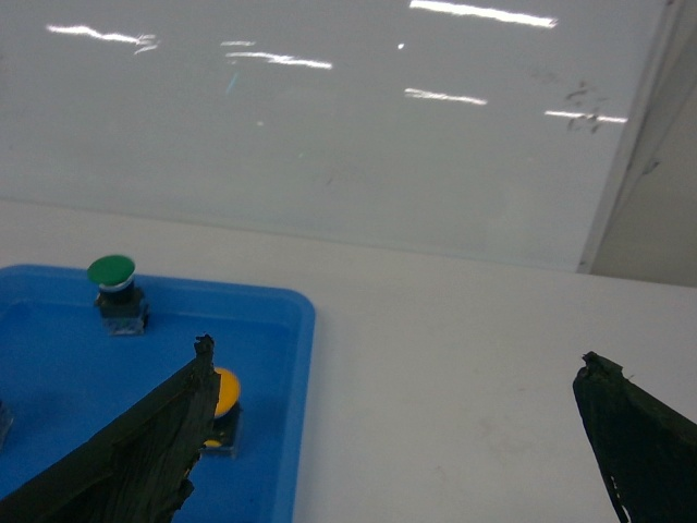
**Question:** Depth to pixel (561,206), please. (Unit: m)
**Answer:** Roughly 0.578 meters.

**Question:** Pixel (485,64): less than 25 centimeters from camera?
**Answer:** No

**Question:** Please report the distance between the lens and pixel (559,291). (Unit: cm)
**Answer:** Pixel (559,291) sits about 55.7 centimeters away.

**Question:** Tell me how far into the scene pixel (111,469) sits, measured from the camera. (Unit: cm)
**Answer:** 6.6 centimeters or so.

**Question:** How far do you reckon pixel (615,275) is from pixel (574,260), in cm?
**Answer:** My estimate is 7.5 centimeters.

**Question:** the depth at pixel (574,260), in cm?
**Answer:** It's about 60.7 centimeters away.

